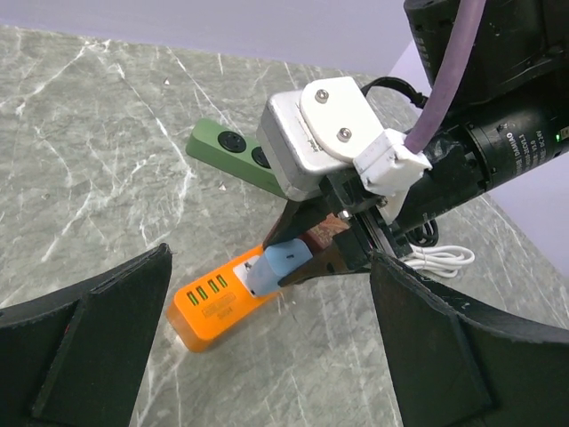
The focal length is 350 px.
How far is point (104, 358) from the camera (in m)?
0.095
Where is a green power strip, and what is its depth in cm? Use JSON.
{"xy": [234, 153], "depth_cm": 42.1}
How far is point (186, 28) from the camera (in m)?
0.547
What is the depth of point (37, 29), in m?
0.443
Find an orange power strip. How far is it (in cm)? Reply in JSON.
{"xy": [210, 304], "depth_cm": 28.6}
